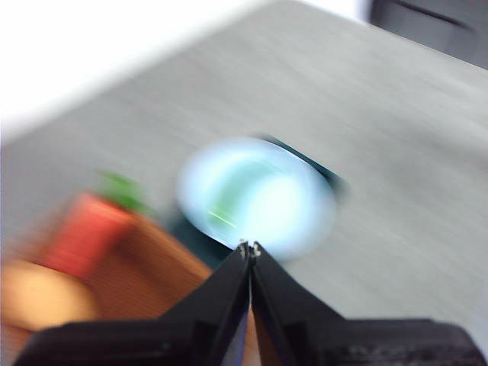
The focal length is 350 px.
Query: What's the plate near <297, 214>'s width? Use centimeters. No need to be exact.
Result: 27 centimetres.
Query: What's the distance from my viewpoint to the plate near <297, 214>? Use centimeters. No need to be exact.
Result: 53 centimetres.
